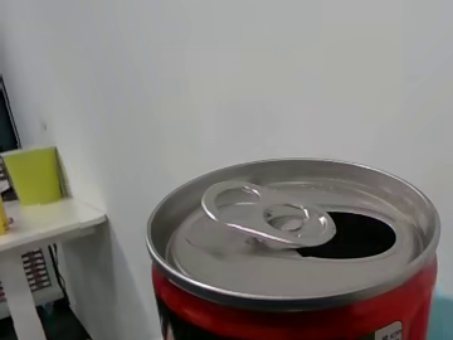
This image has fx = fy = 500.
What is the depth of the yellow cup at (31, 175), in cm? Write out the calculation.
Real size ≈ 21.2 cm
Edge pixels: (29, 150), (35, 205)
Size in pixels = √((35 − 29)² + (205 − 150)²) = 55 px
Distance = focal length × real size ÷ size in pixels = 500 × 21.2 ÷ 55 = 192.7 cm
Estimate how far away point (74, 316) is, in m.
2.660
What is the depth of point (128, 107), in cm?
104.4
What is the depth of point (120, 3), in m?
0.935
